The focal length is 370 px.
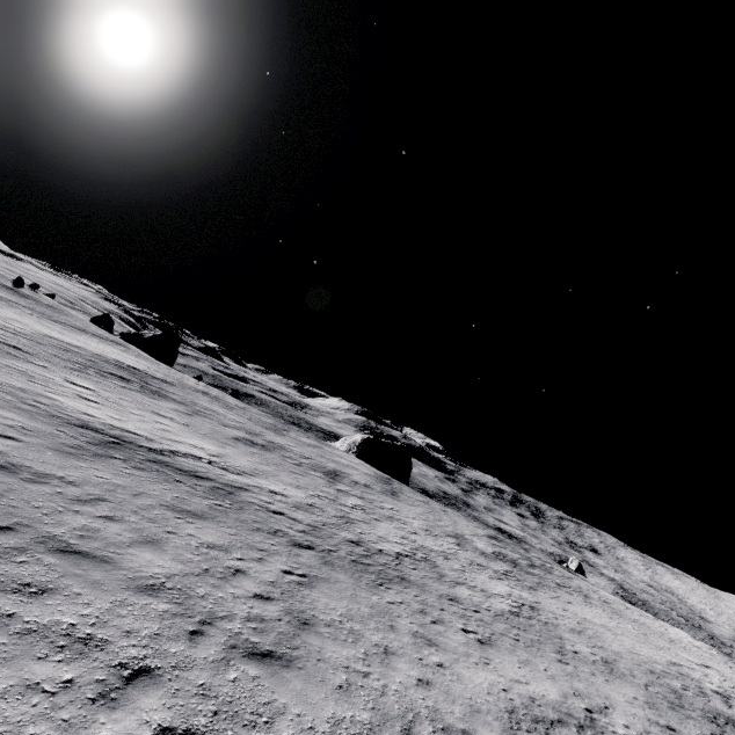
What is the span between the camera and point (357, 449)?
5998 centimetres

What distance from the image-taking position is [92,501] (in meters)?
9.38

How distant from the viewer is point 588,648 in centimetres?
1670

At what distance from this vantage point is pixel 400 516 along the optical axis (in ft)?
91.7

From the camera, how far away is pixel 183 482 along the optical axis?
13763 mm

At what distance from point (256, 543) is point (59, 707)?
24.0 feet

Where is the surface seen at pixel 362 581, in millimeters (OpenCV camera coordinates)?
(-173, 7239, 12441)

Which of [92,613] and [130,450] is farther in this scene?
[130,450]

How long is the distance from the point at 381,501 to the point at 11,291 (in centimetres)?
5973

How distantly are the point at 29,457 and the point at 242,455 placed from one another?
45.7ft

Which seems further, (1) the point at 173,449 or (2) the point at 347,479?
(2) the point at 347,479

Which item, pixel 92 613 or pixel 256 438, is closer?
pixel 92 613

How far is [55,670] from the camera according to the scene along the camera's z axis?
4.76m

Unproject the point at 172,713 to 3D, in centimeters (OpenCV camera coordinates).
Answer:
(-260, 463, 493)

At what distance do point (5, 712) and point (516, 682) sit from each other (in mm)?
11623

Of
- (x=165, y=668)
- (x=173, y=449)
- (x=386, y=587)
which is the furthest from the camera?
(x=173, y=449)

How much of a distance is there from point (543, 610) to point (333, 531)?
12705 mm

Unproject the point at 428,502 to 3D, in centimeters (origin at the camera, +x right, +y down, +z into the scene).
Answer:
(705, 1579, 4282)

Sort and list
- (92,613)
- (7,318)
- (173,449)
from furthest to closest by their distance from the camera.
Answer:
(7,318)
(173,449)
(92,613)

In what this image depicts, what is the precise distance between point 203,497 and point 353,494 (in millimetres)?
16384

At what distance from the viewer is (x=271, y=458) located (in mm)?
27184

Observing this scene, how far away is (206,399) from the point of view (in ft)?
137

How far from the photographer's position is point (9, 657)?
15.3 feet
